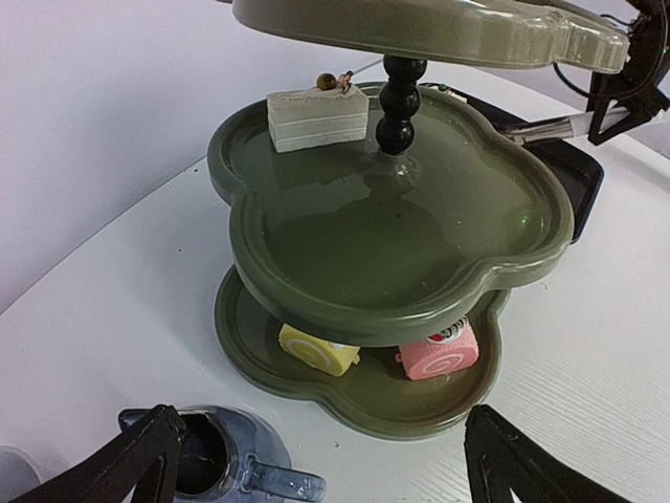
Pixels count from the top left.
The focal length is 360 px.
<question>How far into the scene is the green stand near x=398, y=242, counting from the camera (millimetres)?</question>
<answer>It's 185 millimetres away.</answer>
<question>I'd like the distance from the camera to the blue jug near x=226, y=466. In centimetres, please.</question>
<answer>The camera is 15.5 centimetres from the blue jug near x=226, y=466.</answer>
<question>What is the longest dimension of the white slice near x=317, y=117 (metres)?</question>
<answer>I make the white slice near x=317, y=117 about 0.070 metres.</answer>
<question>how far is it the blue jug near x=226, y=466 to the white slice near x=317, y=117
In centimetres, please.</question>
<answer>Around 22.1 centimetres, point to point.</answer>
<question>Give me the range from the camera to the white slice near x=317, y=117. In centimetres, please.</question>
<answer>Roughly 23.6 centimetres from the viewpoint.</answer>
